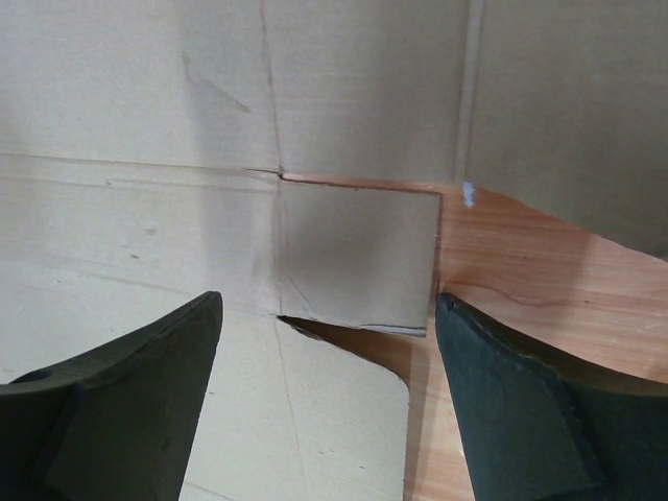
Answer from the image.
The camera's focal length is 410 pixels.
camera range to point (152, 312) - 8.3 inches.
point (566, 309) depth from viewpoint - 5.3 inches.
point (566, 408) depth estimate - 2.6 inches.
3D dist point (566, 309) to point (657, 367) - 1.4 inches.
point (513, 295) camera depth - 5.5 inches.
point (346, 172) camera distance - 5.5 inches.
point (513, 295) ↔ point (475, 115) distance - 2.5 inches.
